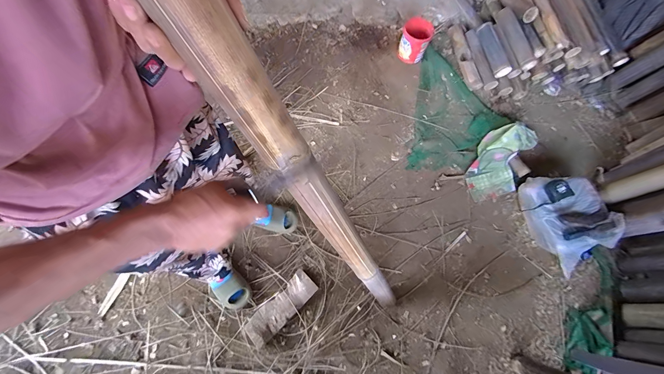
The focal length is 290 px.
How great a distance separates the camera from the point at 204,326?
105.1cm

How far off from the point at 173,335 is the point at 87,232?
3.197 ft

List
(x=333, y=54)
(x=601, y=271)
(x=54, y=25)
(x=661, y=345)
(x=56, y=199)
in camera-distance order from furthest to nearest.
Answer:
(x=333, y=54)
(x=601, y=271)
(x=661, y=345)
(x=56, y=199)
(x=54, y=25)

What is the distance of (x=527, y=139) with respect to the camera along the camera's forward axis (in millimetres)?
1277

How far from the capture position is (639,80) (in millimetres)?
1353

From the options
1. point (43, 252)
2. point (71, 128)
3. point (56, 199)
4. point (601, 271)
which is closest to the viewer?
point (43, 252)

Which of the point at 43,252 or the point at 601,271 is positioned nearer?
the point at 43,252

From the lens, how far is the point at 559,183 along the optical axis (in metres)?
1.133

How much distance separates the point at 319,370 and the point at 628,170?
1554 mm

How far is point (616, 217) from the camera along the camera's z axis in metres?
1.118

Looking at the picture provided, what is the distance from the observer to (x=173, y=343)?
1033mm

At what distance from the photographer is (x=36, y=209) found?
397 mm

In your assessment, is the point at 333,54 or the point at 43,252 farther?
the point at 333,54

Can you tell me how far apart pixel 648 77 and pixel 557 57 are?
1.301 feet

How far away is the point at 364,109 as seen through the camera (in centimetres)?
139.2

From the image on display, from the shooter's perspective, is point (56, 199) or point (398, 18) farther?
point (398, 18)

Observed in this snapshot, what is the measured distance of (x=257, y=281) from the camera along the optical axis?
111.6 cm

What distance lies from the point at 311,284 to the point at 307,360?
0.257 meters

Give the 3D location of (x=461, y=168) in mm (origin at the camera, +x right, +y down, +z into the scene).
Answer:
(585, -85, 1296)

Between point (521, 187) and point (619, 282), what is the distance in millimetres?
515

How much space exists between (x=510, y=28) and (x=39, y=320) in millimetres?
2363

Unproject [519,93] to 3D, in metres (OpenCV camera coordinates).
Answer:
(0.913, -0.456, 1.398)

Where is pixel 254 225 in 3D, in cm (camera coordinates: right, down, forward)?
(-32.5, 16.1, 119.3)
